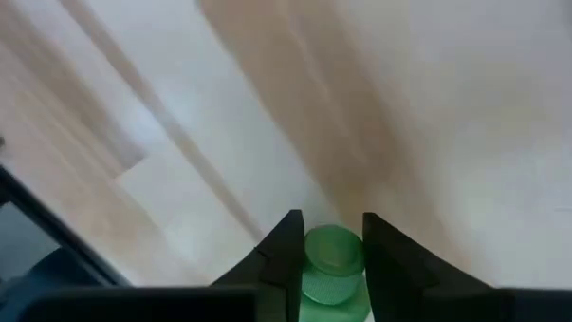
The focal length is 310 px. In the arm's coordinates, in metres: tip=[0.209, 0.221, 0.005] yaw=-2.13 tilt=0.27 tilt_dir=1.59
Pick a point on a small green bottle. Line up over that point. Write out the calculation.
Small green bottle: at (331, 275)
Spot straight below the gripper: (334, 224)
Offset right in the picture ≈ 0.002 m
Offset up in the picture ≈ -0.001 m
Picture right, in the arm's axes = (cos(yaw), sin(yaw)) = (cos(-2.13), sin(-2.13)) = (-0.531, -0.848)
Picture up, in the arm's axes = (-sin(yaw), cos(yaw)) = (0.848, -0.531)
Move = offset right × picture right + offset up × picture up = 0.002 × (-0.531, -0.848) + (-0.001) × (0.848, -0.531) = (-0.002, -0.001) m
Goal = tip + move = (0.209, 0.221) + (-0.002, -0.001) = (0.207, 0.220) m
Length of the move = √((-0.002)² + (-0.001)²) = 0.002 m
Lined up before the move (within 0.02 m)? 0.002 < 0.02, so yes
